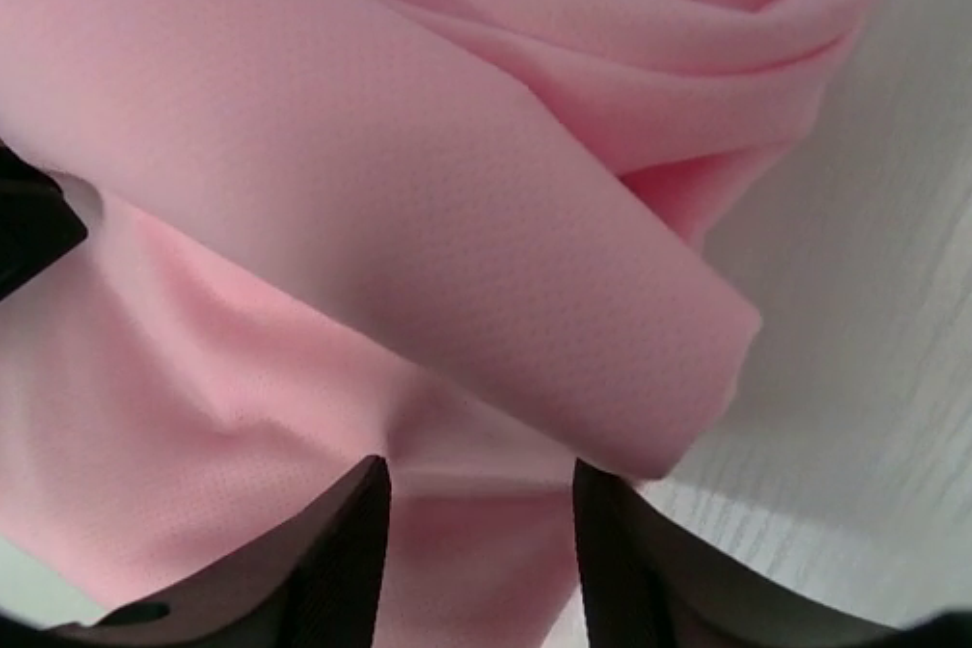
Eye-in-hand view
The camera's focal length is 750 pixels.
Query: Distance between end-effector fingertips and the pink cloth at (394, 166)? I need it in millimetres.
Result: The gap is 67 mm.
